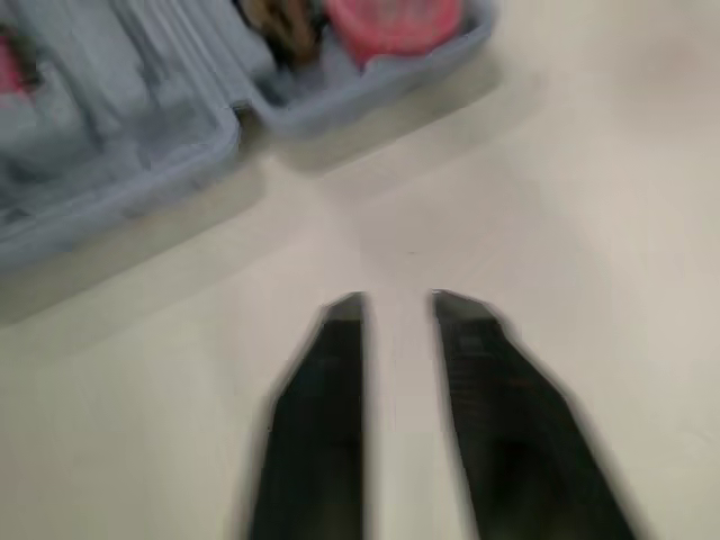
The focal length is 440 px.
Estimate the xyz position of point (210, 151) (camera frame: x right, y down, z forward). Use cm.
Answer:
(-5.8, -4.7, 17.0)

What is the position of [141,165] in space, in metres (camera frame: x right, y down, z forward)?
(-0.086, -0.041, 0.171)

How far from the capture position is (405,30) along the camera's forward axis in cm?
19.3

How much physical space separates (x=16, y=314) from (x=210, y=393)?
0.251 ft

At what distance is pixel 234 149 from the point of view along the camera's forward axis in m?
0.174

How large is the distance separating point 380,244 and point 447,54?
9.8 cm

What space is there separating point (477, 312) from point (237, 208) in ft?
0.399

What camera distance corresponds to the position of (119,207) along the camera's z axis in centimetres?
16.6

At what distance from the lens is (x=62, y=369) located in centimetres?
15.5

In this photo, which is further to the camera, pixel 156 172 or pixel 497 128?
pixel 497 128

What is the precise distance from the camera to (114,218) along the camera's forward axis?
0.552 feet

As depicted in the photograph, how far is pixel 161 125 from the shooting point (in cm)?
17.6

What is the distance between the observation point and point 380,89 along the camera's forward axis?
0.192 meters

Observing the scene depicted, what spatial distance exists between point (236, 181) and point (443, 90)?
101mm

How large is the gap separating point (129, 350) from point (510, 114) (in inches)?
7.31

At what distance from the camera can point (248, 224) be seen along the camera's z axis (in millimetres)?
175

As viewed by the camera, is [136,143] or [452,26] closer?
[136,143]

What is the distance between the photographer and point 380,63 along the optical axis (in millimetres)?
193

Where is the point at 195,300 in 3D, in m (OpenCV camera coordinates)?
(-0.062, 0.011, 0.165)

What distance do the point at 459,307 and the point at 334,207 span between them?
0.105m
